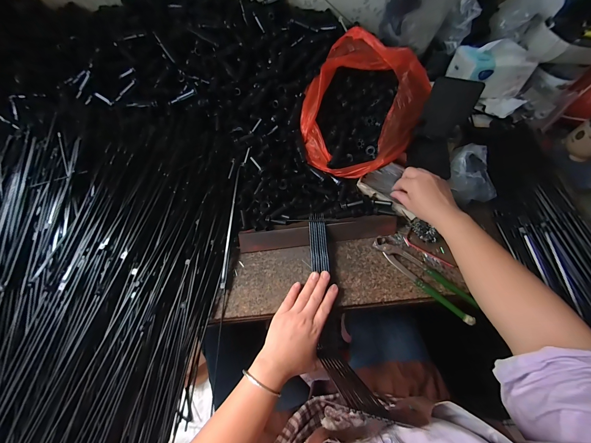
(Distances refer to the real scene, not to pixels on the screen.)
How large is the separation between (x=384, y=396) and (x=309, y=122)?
1.721 ft

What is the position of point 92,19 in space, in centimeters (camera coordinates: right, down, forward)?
(-41.0, -40.9, 53.1)

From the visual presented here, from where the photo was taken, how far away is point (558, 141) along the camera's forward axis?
671mm

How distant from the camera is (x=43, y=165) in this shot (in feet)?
1.349

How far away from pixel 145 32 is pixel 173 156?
0.274 m

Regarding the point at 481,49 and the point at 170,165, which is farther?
the point at 481,49

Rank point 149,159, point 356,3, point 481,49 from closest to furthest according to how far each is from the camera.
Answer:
point 149,159, point 481,49, point 356,3

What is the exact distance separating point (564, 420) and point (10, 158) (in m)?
0.757

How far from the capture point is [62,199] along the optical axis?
1.333 ft

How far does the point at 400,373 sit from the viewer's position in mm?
512

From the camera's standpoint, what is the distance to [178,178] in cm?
44.3

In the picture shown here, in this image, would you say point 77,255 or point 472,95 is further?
point 472,95

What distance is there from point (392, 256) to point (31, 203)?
584 mm

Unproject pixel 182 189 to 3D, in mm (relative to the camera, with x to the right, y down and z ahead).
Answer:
(-189, -54, 440)

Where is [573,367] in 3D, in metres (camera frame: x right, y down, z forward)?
(0.269, 0.142, 0.254)

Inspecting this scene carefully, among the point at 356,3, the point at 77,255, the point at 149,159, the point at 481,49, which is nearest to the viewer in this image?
the point at 77,255

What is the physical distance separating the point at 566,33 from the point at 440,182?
1.668 ft

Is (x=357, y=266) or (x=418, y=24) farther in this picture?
(x=418, y=24)

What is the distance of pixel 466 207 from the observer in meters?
0.524

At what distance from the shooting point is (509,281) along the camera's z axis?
1.107 feet

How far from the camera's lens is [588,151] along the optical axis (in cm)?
62.9

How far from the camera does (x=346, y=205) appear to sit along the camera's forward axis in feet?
1.618

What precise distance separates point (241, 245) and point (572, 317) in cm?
44.6
